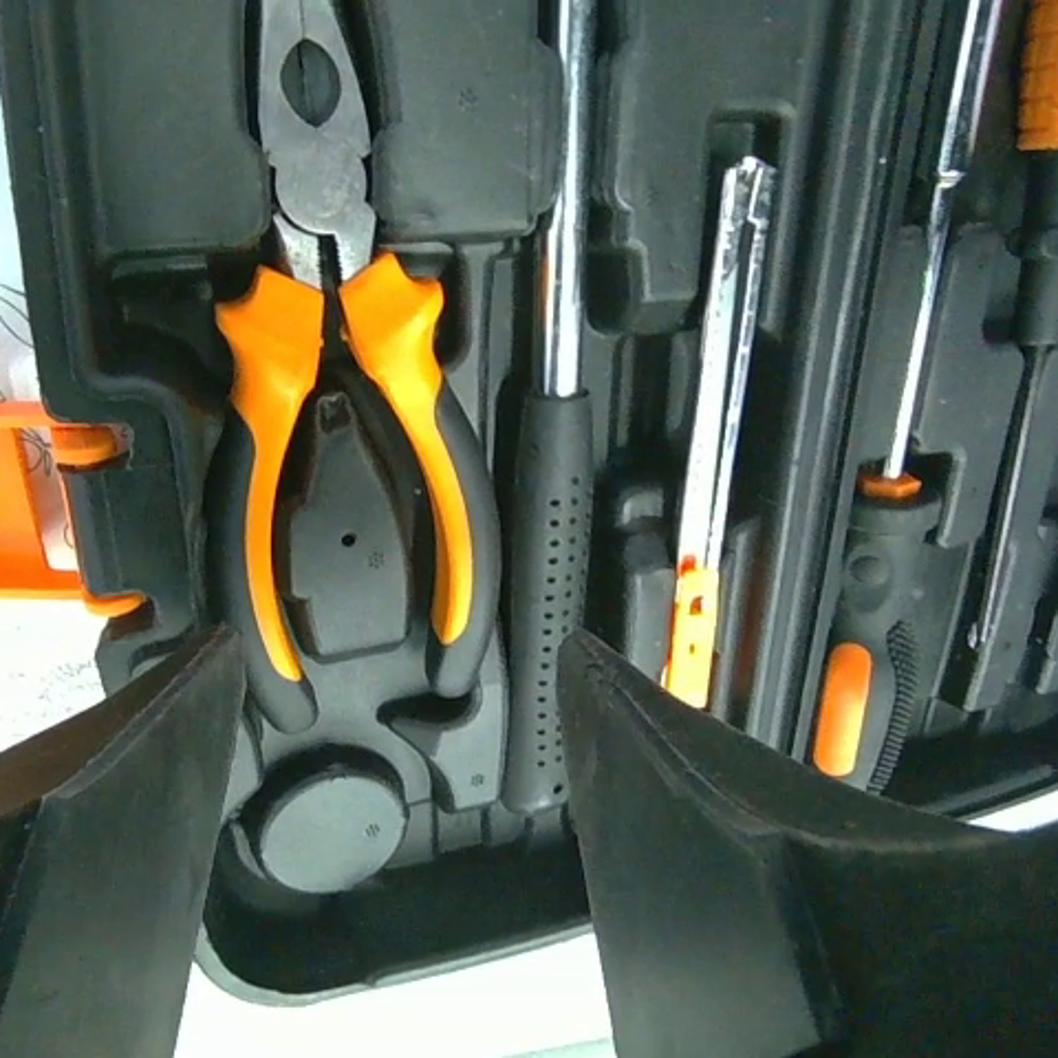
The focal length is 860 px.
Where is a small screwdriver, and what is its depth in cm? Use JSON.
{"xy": [865, 706], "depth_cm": 21.7}
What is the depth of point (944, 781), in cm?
25.5
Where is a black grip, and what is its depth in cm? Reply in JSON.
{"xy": [552, 508], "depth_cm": 17.6}
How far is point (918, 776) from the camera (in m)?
0.253
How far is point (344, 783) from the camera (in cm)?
19.3
